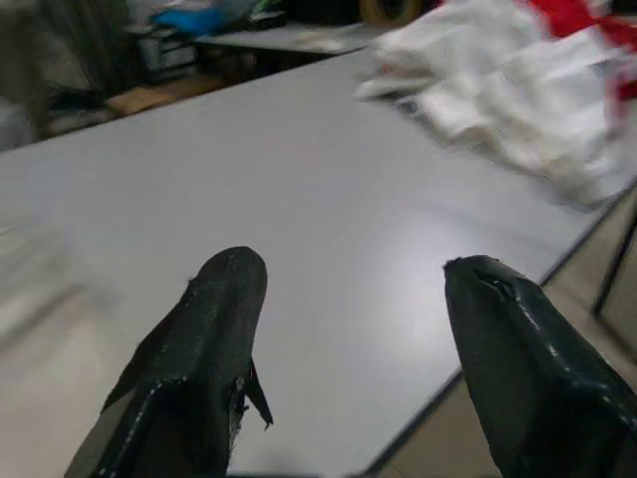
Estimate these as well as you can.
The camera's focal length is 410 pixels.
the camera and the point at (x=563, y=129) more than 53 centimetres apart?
No.

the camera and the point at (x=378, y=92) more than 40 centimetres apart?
Yes.

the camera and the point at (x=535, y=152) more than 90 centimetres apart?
No.

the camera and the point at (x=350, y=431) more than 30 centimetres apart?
No.

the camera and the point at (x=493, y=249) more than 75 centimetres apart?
No.

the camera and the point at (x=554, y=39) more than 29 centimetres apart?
Yes.

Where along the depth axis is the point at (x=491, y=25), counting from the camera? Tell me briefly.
It's 51.9 centimetres away.

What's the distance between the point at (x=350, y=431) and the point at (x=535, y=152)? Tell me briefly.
It comes to 32.6 centimetres.

